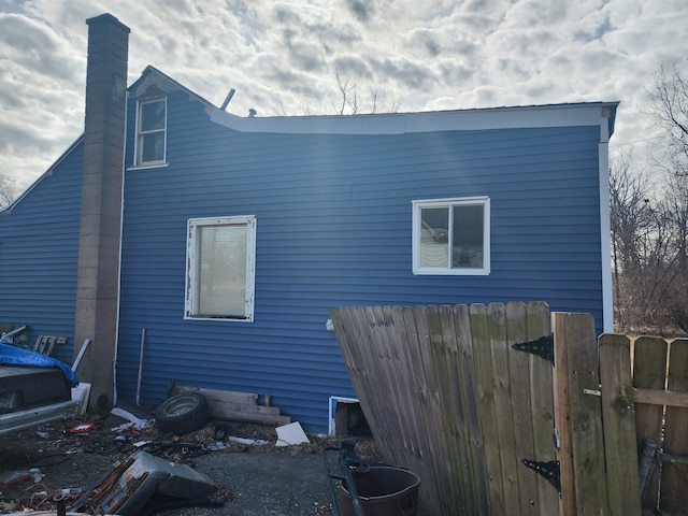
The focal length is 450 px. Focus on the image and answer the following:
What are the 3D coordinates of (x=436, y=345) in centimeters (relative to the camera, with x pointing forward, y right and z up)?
(300, 62, -59)

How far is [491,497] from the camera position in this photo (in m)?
2.68

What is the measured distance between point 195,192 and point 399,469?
5.89 metres

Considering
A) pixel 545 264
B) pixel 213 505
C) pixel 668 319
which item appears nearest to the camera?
pixel 213 505

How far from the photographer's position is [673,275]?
19.8 m

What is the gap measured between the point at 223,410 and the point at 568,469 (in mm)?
5799

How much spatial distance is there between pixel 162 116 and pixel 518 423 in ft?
26.3

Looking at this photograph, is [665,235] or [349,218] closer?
[349,218]

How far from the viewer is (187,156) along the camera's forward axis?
768cm

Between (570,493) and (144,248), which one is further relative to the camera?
(144,248)

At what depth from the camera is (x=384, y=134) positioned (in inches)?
255

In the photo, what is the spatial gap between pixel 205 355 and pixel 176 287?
1.26 meters

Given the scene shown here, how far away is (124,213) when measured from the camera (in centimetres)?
812

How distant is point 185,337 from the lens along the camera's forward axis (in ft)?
24.3

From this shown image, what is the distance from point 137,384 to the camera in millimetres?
7719

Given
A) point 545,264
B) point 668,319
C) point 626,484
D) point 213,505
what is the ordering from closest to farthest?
1. point 626,484
2. point 213,505
3. point 545,264
4. point 668,319

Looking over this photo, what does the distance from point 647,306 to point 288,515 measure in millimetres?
20952

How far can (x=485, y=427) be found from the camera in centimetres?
267

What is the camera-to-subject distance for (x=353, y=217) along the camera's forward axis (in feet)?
21.4

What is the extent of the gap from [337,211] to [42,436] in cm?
529

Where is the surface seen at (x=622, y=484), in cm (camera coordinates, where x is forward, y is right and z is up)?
(199, 124, -101)

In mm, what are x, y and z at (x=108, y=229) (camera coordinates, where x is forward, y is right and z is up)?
(7848, -4139, 500)

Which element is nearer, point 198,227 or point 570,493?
point 570,493
